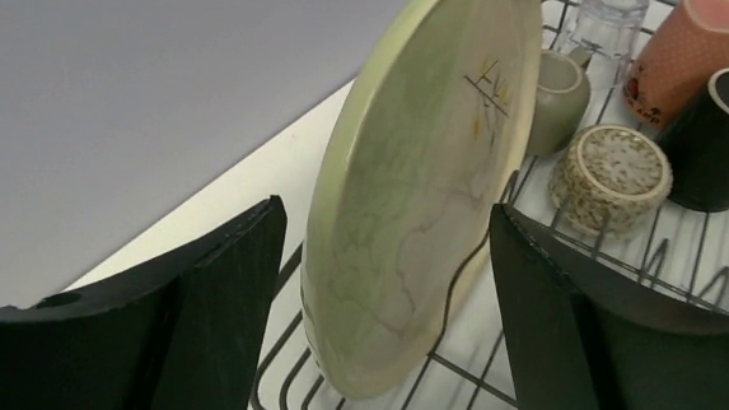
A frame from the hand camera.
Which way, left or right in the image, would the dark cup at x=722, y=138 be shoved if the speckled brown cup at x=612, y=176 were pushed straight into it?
right
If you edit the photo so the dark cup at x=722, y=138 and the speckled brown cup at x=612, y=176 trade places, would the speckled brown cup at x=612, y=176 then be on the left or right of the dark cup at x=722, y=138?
right
